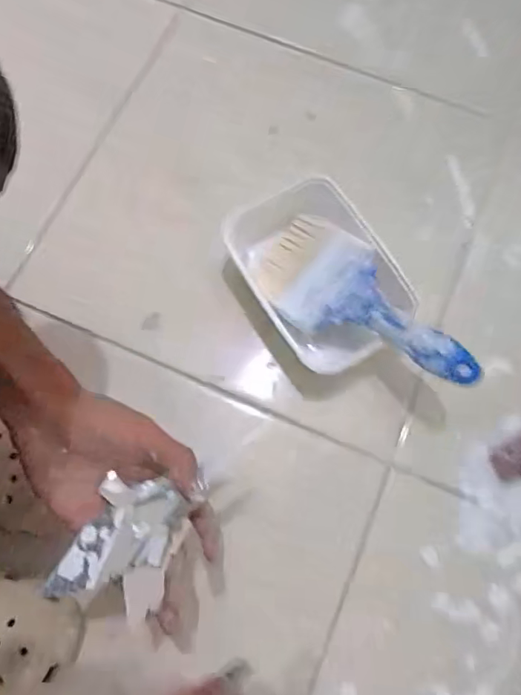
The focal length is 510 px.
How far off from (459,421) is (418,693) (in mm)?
224

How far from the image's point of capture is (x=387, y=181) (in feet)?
1.805

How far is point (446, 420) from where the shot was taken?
18.40 inches

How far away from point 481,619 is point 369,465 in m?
0.150

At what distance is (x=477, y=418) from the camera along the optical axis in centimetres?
46.7

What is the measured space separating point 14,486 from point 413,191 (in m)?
0.475

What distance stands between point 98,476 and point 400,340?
0.835 feet

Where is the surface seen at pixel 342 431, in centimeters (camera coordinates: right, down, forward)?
(7.5, 7.7, 46.7)

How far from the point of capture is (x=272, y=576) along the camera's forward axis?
1.433 ft

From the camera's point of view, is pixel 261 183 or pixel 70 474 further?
pixel 261 183

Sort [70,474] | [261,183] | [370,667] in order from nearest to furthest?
[70,474] < [370,667] < [261,183]

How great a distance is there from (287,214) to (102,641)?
1.335 feet

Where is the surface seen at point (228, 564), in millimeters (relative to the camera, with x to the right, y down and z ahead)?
(-27, 187, 439)

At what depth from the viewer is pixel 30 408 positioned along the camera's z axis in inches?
12.94

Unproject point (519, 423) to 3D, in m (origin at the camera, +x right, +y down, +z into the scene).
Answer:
(0.238, 0.070, 0.468)

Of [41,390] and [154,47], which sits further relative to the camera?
[154,47]

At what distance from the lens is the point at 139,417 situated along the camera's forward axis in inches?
13.02

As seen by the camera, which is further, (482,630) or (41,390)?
(482,630)

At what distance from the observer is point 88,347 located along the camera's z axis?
483mm

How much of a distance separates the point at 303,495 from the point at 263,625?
0.110m

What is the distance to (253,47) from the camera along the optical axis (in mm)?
587

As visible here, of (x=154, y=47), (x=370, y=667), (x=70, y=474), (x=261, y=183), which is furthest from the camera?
(x=154, y=47)

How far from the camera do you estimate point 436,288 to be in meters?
0.512
